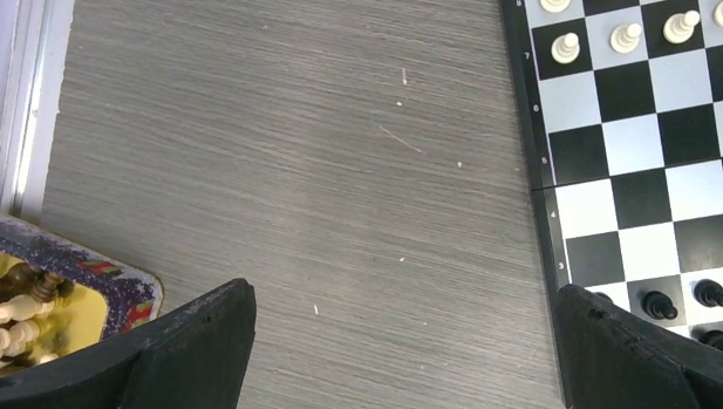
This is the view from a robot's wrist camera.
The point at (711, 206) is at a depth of twenty-eight centimetres.
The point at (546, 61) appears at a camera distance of thirty centimetres.
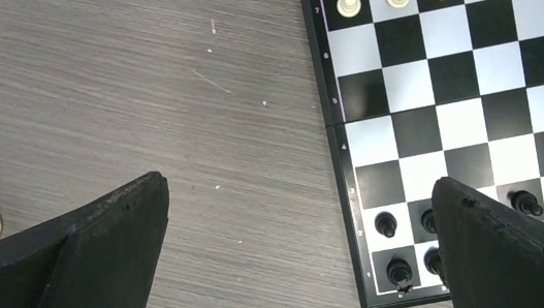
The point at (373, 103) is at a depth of thirty-one centimetres.
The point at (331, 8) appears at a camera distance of thirty centimetres.
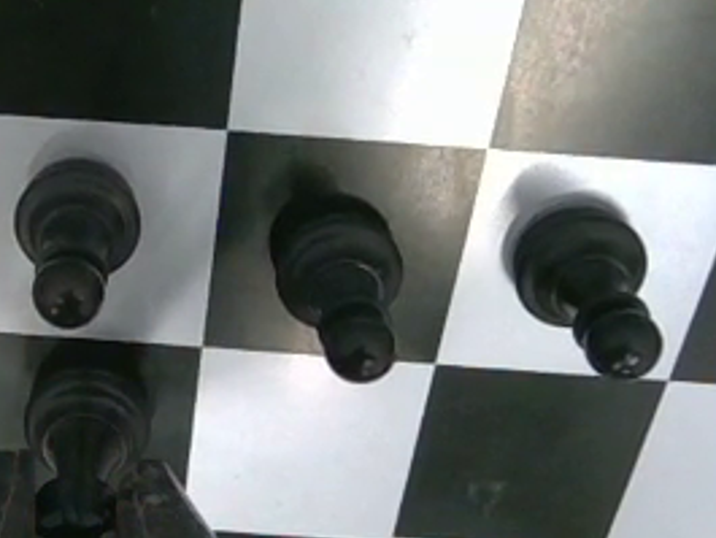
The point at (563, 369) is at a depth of seventeen centimetres.
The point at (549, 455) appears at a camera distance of seventeen centimetres.
